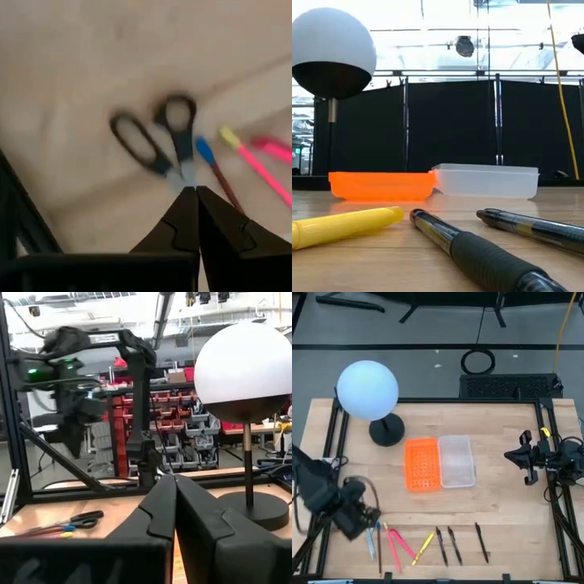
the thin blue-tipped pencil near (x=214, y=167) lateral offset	3.5 cm to the right.
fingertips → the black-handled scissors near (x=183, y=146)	14.8 cm.
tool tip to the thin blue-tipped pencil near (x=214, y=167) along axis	14.5 cm.
